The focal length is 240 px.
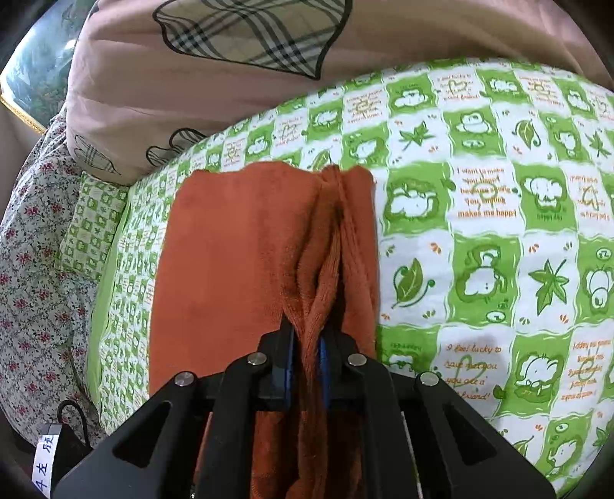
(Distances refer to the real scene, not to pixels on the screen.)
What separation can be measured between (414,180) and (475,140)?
0.165 ft

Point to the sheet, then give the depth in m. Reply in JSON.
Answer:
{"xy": [480, 230], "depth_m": 0.093}

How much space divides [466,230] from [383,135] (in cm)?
8.8

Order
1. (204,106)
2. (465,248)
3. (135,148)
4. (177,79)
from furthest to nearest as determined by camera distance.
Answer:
(135,148), (204,106), (177,79), (465,248)

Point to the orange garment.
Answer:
(238, 261)

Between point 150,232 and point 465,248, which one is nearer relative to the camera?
point 465,248

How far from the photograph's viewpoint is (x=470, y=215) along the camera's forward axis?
97mm

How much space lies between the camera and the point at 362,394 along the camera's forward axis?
0.208 ft

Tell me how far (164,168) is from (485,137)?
45.5 centimetres

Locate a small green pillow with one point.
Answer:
[90,227]

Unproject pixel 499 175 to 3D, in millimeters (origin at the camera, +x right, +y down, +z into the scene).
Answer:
(106, -43, 90)

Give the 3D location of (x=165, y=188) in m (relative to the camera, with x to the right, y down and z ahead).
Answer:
(-0.239, -0.112, 0.343)

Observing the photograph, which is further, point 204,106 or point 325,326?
point 204,106

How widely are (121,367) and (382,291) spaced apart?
49.6 centimetres

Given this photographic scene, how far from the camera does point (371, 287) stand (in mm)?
117

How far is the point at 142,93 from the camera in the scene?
0.679 feet

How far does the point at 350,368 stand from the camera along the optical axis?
0.07 meters

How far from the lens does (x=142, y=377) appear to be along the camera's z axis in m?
0.28

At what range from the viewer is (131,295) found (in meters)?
0.36

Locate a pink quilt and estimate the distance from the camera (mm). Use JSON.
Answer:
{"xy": [230, 96], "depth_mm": 226}

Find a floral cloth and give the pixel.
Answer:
(35,276)

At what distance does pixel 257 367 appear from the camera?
0.243 ft
